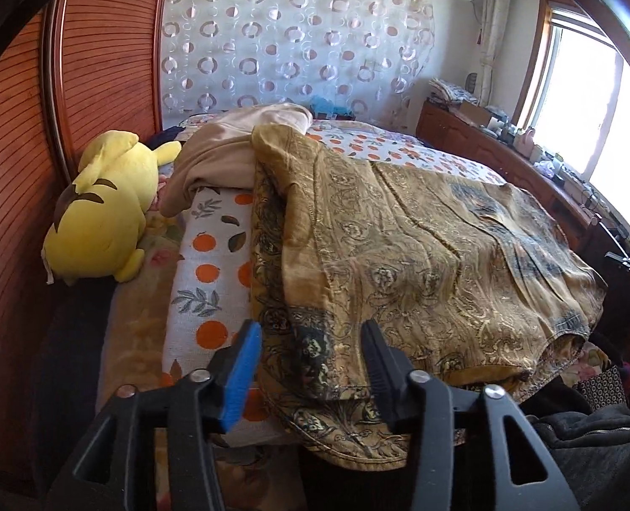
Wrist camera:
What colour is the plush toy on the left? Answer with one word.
Yellow
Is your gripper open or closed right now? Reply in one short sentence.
My gripper is open.
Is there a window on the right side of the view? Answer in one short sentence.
Yes, there is a bright window on the right.
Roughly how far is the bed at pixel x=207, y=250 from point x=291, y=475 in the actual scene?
29.4 cm
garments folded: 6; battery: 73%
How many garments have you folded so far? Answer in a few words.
6 garments
